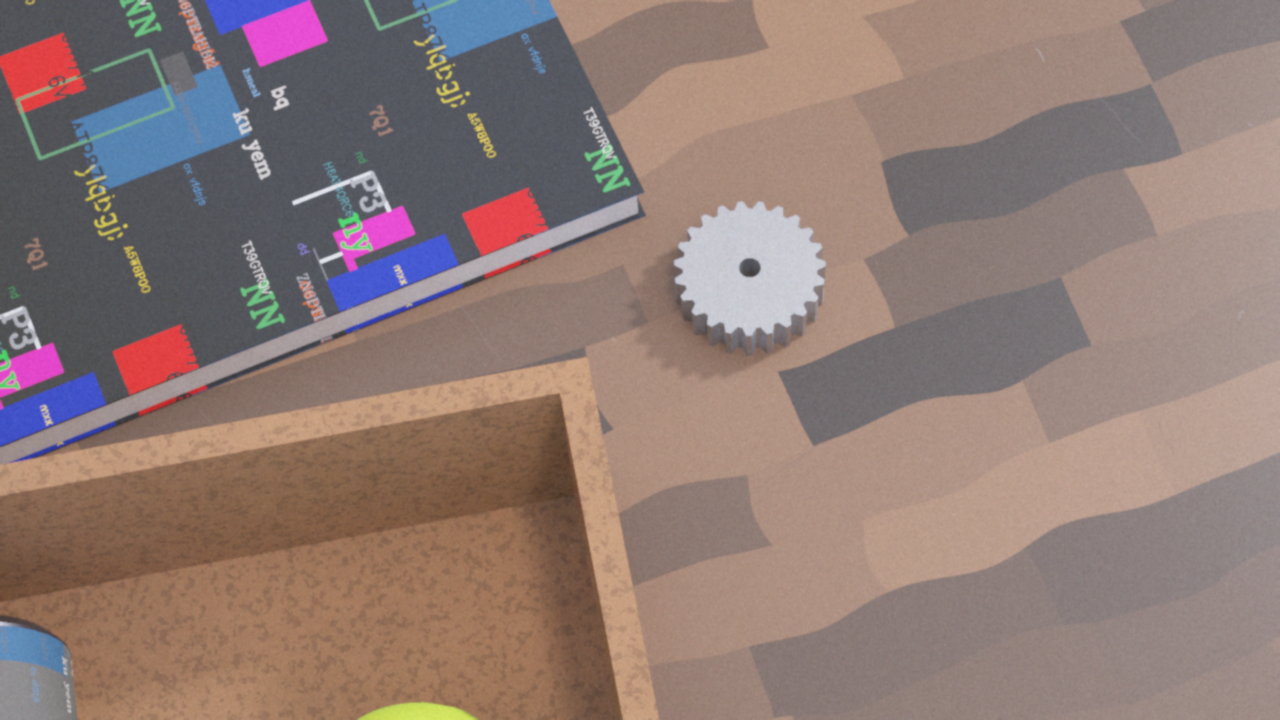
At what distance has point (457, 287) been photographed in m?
0.889

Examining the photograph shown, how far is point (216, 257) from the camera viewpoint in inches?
34.63

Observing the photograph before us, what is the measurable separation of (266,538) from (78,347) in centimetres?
8.6

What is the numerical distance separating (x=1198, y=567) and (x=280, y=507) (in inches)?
10.49

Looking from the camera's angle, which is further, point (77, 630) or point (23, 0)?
point (23, 0)

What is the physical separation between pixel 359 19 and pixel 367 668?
213 mm

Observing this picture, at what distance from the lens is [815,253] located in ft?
2.871

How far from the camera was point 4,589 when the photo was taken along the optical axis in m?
0.840

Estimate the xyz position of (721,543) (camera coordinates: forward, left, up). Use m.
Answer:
(0.850, -0.024, -0.054)

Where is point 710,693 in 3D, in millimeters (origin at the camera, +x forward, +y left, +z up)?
(830, -20, -96)

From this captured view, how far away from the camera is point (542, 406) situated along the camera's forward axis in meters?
0.796

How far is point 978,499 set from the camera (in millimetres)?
854

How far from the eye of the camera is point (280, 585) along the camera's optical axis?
0.846 metres

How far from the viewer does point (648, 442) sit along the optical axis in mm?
865

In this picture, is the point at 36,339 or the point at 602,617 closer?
the point at 602,617

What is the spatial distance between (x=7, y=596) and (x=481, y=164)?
193 millimetres

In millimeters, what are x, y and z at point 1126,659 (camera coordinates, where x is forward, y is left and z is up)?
(830, -140, -86)

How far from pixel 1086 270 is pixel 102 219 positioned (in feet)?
0.991

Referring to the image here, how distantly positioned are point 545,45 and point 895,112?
0.368 feet

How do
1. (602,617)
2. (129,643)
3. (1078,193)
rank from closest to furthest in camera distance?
1. (602,617)
2. (129,643)
3. (1078,193)

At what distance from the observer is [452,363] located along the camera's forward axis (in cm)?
87.9

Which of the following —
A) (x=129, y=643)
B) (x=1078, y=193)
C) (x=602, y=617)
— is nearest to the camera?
(x=602, y=617)

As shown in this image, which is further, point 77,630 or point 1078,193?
point 1078,193
